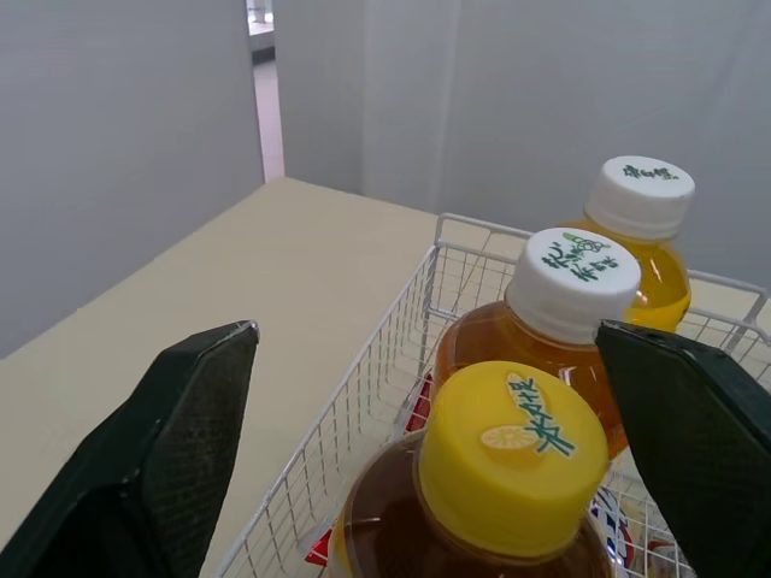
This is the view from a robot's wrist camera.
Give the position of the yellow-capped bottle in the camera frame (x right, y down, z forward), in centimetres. (1.4, 3.0, 7.0)
